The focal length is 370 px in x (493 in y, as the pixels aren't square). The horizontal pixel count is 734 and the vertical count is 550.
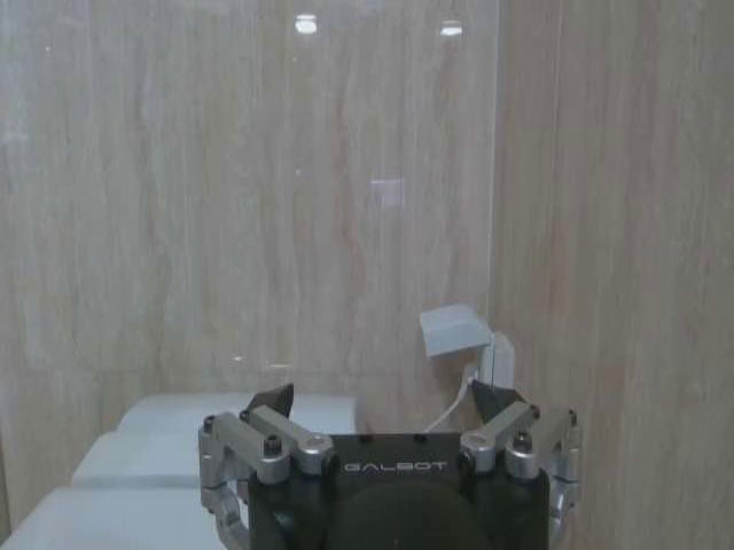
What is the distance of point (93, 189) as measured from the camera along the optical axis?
0.75m

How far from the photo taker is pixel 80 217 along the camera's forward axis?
75.7 cm

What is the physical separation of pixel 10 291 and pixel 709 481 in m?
1.12

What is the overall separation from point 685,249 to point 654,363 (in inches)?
3.09

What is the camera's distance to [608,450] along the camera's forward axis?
0.38 meters

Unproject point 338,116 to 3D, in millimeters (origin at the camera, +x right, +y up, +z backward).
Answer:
(-69, 243, -740)

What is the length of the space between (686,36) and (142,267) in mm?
877

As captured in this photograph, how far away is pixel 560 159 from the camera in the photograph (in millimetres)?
492

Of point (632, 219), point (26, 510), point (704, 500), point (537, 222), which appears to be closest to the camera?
point (704, 500)

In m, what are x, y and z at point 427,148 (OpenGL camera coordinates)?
(0.107, 0.197, -0.748)

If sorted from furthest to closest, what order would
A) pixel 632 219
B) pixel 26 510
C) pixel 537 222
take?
1. pixel 26 510
2. pixel 537 222
3. pixel 632 219

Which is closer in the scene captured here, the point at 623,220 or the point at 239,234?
the point at 623,220

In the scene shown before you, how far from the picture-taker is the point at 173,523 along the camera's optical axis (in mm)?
441

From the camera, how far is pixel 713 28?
277 millimetres

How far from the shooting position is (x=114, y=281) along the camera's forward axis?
771 millimetres

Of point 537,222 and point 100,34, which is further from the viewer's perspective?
point 100,34

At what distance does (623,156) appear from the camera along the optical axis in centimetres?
37.1

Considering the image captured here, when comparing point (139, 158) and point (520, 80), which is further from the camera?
point (139, 158)

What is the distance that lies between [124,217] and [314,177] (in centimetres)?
39.7

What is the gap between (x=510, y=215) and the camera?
25.93 inches

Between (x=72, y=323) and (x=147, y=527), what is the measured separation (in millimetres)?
522

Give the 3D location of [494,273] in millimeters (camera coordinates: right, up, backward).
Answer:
(239, 9, -736)

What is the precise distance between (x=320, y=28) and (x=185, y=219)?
395 millimetres
